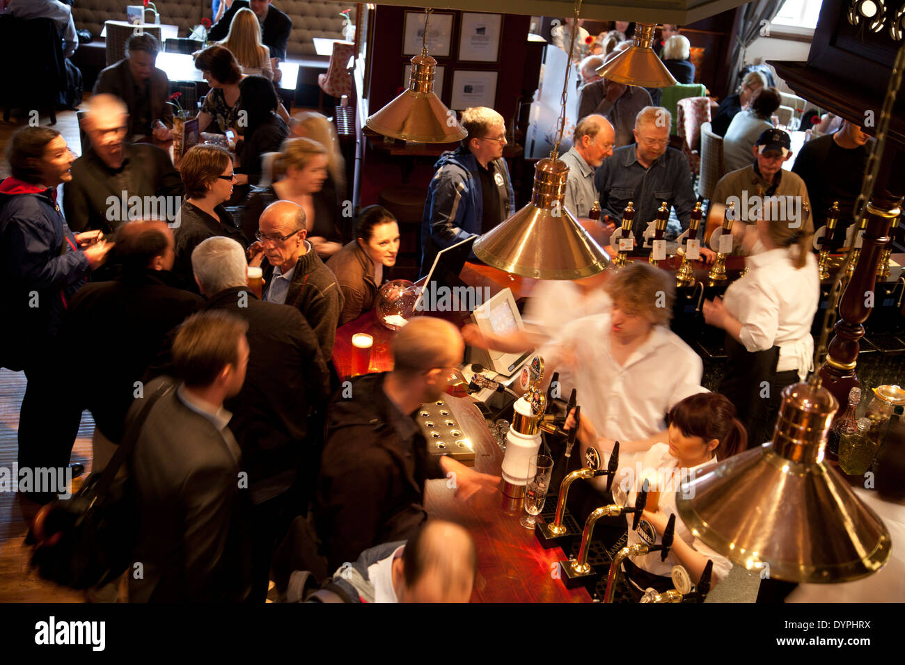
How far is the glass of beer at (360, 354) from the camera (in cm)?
368.6
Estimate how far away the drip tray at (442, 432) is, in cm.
325.8
